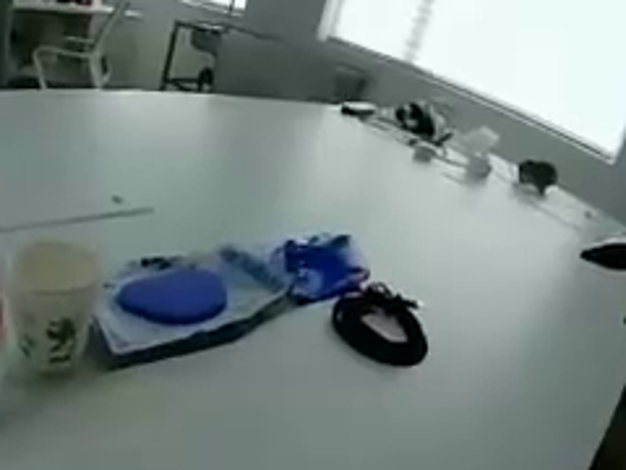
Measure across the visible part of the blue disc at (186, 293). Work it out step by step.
True size ≈ 10.6 cm
Endpoints: (116, 293), (228, 293)
Size in the image = 228 − 116 = 112 px
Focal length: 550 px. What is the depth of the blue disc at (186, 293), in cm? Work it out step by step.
Distance from the camera = focal length × true size ÷ size in the image = 550 × 10.6 ÷ 112 = 52.1 cm
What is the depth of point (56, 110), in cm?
95.4
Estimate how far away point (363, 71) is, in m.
2.807
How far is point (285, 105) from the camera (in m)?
1.579
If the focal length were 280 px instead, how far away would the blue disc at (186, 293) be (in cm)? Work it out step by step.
Distance from the camera = focal length × true size ÷ size in the image = 280 × 10.6 ÷ 112 = 26.5 cm
